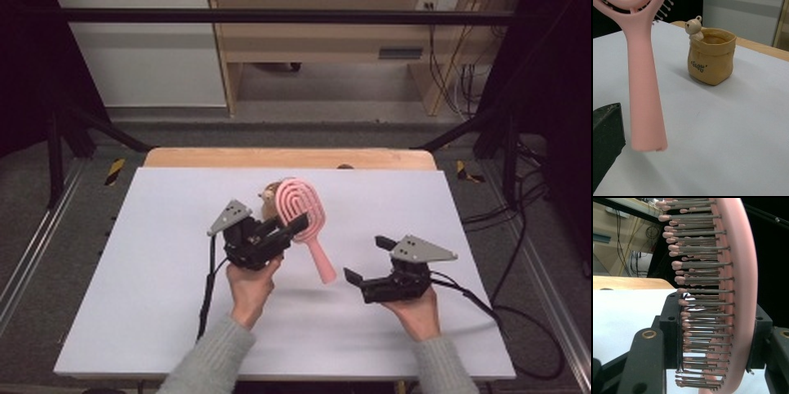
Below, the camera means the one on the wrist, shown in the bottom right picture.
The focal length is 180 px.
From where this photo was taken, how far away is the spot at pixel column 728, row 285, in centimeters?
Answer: The spot at pixel column 728, row 285 sits 7.4 cm from the camera.
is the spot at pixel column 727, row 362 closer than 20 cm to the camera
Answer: yes
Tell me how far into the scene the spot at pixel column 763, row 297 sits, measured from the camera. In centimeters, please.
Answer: The camera is separated from the spot at pixel column 763, row 297 by 109.3 cm.
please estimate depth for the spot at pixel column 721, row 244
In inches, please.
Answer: From the lens, the spot at pixel column 721, row 244 is about 2.9 in away.
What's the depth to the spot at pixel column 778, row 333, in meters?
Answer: Looking through the camera, the spot at pixel column 778, row 333 is about 0.076 m away.
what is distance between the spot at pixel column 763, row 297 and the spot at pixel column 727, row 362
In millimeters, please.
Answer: The straight-line distance between the spot at pixel column 763, row 297 and the spot at pixel column 727, row 362 is 1099 mm.
